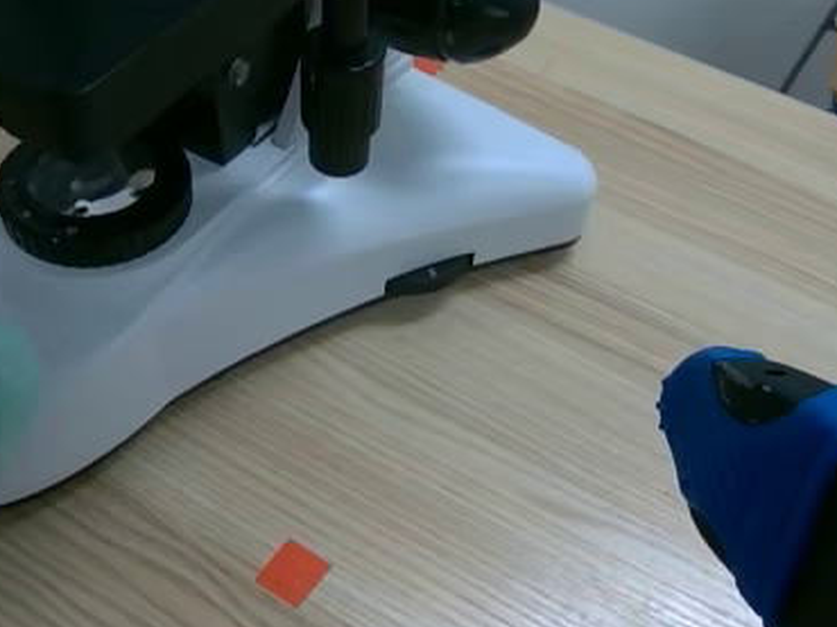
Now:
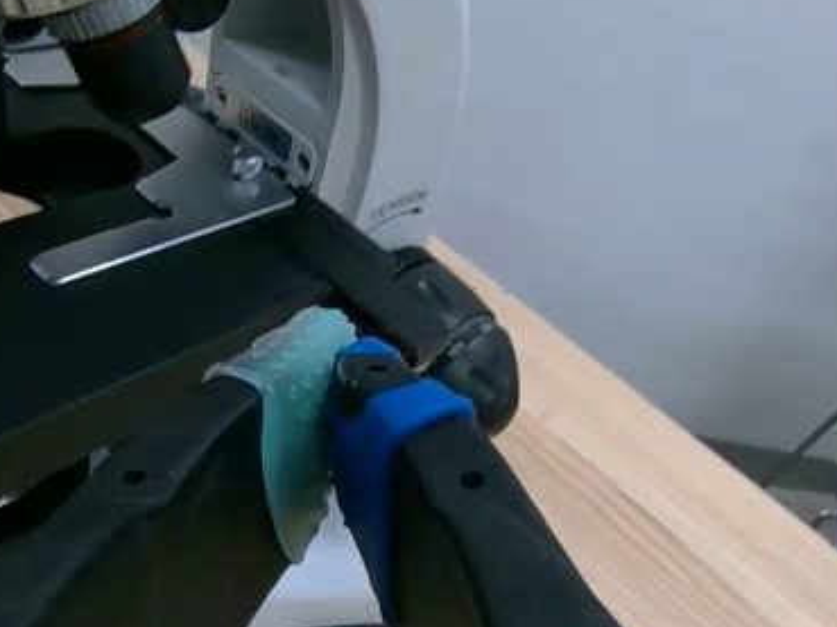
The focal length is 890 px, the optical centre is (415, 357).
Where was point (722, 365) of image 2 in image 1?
[681, 43]
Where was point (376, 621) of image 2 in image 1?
[465, 250]
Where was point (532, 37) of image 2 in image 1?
out of view
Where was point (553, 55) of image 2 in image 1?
out of view
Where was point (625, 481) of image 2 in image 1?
[634, 106]
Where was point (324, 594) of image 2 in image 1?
[414, 231]
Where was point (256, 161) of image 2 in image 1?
out of view
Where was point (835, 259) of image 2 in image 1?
out of view
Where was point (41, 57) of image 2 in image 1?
out of view
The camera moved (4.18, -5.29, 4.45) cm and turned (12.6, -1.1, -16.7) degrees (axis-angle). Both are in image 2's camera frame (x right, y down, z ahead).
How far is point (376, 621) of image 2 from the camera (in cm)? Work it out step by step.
Same point in image 1: (465, 250)
Lens distortion: small
With the camera's turn undone = (465, 250) rotated by (-12.6, 1.1, 16.7) degrees = (482, 465)
Disparity in y = 465 − 621 = -156 px
Pixels from centre = 465 − 357 = 108 px
Depth = (focal length × move down − pixels from centre × move ahead) ÷ disparity = (890 × (-5.29) − 108 × 4.45) ÷ (-156) = (-4708.1 − 480.6) ÷ (-156) = -5188.7 ÷ (-156) = 33.3 cm
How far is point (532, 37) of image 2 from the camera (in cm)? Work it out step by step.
Same point in image 1: out of view, so can't triangulate
Estimated depth ≈ 104.8 cm
